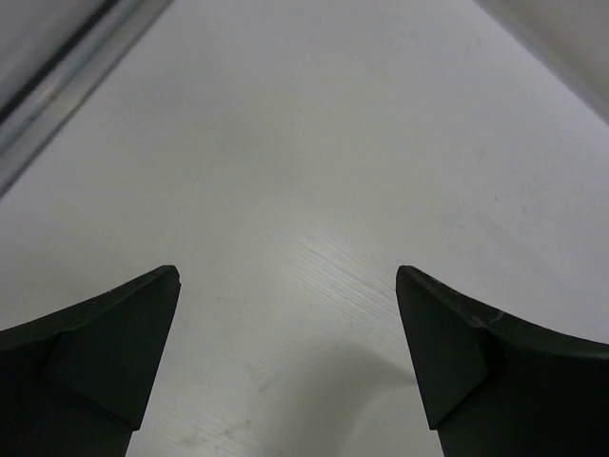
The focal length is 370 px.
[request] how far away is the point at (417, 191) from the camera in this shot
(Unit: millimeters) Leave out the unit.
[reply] 421
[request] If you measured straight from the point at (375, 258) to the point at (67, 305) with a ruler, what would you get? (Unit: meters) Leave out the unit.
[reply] 0.290
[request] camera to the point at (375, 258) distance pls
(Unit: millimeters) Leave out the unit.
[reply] 397
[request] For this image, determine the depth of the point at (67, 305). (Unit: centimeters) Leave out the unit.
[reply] 30.9
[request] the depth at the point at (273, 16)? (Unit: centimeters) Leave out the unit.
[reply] 39.2
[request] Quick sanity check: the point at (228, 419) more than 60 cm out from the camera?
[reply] Nope.
